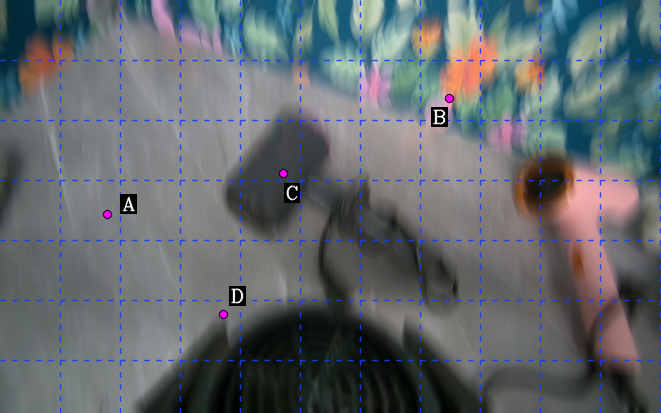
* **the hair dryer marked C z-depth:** 0.228m
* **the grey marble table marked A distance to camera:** 0.245m
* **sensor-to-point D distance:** 0.223m
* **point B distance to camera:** 0.382m
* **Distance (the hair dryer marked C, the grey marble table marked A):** 0.194m
